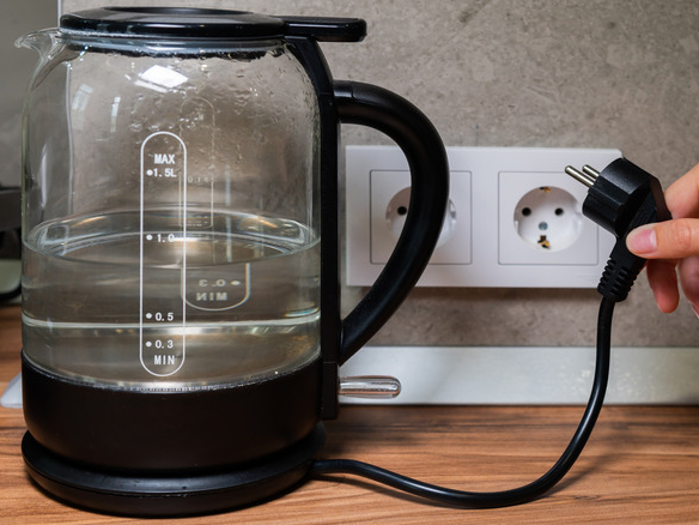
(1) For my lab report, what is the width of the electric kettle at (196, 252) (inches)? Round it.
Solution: The electric kettle at (196, 252): about 8 inches.
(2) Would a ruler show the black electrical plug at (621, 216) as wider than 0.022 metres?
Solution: Yes.
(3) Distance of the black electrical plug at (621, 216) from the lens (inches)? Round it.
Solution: 27 inches, roughly.
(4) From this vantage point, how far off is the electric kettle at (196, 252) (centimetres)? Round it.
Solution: That's 65 centimetres.
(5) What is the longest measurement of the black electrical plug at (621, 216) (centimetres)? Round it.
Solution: Looks like 7 centimetres.
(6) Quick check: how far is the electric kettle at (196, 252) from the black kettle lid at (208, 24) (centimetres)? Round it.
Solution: Somewhere around 11 centimetres.
